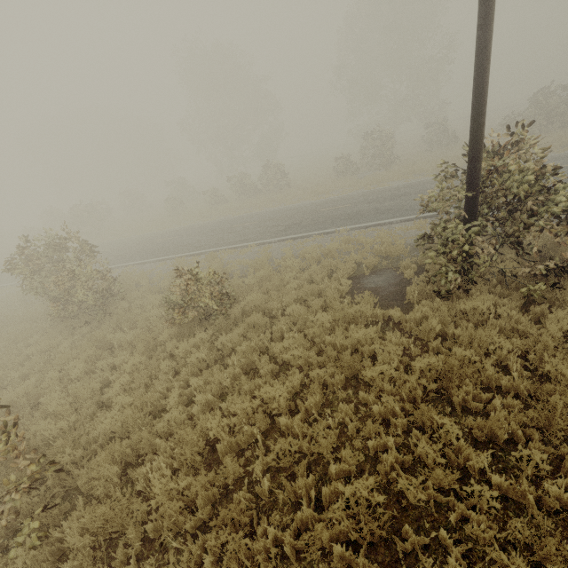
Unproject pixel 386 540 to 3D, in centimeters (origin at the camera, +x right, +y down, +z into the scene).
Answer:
(131, 327, 363)

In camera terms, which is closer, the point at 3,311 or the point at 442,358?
the point at 442,358

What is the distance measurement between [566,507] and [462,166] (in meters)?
21.7

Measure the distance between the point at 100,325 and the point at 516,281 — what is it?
521 inches

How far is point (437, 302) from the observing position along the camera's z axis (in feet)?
23.0

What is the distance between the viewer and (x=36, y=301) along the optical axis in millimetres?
14875

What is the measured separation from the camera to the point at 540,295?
6219 millimetres

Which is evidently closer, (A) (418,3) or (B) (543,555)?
(B) (543,555)

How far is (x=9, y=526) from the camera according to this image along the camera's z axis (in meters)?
4.76

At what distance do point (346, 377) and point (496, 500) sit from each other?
2.89 metres

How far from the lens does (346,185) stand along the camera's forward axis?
23.3 metres

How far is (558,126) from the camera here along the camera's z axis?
862 inches

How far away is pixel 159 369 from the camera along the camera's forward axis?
7.50m

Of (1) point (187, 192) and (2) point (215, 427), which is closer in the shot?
(2) point (215, 427)

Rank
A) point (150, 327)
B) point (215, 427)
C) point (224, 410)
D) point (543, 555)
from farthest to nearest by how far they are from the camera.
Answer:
point (150, 327) > point (224, 410) > point (215, 427) > point (543, 555)

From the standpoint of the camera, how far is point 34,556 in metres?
4.10

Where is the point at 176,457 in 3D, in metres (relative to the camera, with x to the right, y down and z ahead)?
(-1.92, 3.09, 5.05)

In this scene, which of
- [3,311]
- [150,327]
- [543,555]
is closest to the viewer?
[543,555]

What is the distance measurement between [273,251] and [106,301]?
24.4 ft

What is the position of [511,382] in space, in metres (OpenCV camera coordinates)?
(3.92, 1.71, 4.89)
